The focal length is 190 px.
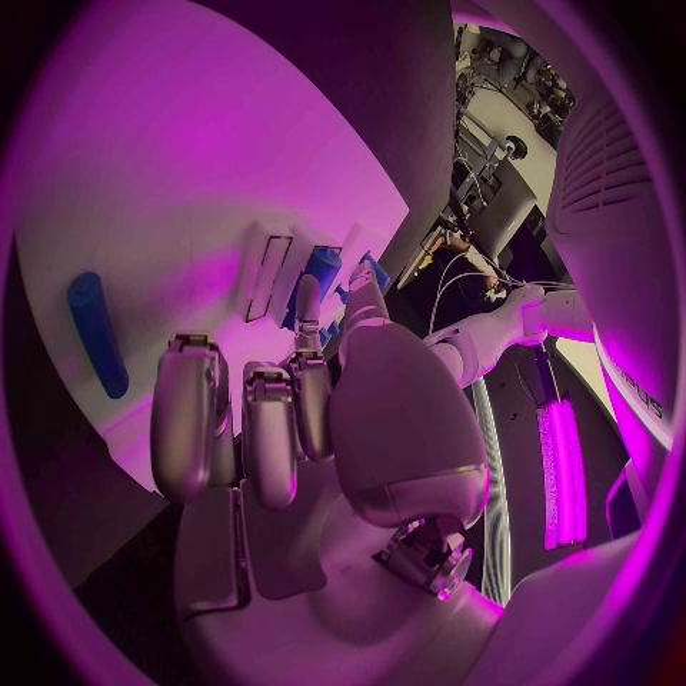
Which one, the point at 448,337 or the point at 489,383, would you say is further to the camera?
the point at 489,383

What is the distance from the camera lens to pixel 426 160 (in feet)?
0.675

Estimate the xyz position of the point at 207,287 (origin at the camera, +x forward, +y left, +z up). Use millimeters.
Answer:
(91, 73, 24)

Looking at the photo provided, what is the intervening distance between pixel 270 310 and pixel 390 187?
0.169 metres

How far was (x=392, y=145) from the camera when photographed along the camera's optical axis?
134mm

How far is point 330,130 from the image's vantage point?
0.084 m

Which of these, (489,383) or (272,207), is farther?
(489,383)

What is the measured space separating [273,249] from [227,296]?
0.131 feet

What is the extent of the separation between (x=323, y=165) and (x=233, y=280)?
0.080 metres

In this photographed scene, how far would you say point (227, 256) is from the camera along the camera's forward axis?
91 millimetres

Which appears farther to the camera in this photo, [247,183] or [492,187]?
[492,187]

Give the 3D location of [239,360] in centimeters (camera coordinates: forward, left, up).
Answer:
(16.9, 9.4, -1.4)

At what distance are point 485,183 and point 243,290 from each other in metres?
1.633

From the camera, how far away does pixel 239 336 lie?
0.482 feet

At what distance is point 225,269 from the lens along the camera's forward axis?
9.4cm

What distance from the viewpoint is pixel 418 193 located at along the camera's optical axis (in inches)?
10.58

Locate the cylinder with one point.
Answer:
[96,333]

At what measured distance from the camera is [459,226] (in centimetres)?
65.1
